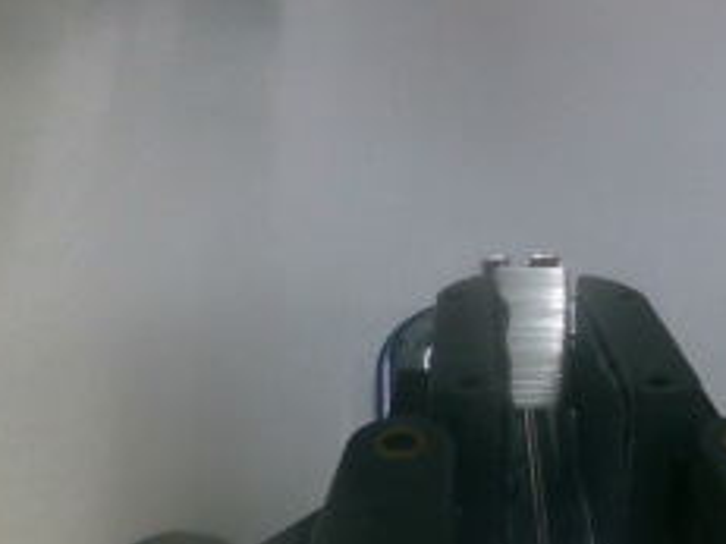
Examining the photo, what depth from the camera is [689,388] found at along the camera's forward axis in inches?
2.76

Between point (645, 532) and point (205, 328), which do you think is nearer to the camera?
point (645, 532)

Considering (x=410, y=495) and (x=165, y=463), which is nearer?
(x=410, y=495)

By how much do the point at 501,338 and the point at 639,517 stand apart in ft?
0.090

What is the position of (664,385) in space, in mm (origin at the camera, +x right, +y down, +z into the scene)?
(34, 13, 73)

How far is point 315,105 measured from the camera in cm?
20.1

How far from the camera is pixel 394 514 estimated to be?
0.061 metres

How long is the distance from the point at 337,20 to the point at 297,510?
0.482 feet

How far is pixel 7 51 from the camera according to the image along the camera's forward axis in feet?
0.731

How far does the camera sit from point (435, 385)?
7.8cm

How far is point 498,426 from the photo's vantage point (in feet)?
0.247

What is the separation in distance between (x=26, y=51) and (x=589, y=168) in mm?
169

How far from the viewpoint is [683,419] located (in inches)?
2.76

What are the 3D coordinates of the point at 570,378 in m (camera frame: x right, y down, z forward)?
(0.028, 0.014, 0.088)

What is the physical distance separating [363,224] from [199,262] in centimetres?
4.2

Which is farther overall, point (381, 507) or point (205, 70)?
point (205, 70)

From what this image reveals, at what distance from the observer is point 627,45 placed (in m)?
0.201

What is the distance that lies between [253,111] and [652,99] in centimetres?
11.5

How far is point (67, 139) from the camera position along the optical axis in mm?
203

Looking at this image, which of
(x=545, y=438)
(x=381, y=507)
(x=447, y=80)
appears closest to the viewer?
(x=381, y=507)

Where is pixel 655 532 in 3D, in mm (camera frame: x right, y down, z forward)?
(33, 30, 73)

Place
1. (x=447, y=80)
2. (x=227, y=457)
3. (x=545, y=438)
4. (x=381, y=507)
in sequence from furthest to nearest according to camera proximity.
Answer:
(x=447, y=80) > (x=227, y=457) > (x=545, y=438) > (x=381, y=507)

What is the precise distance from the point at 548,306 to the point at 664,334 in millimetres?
17
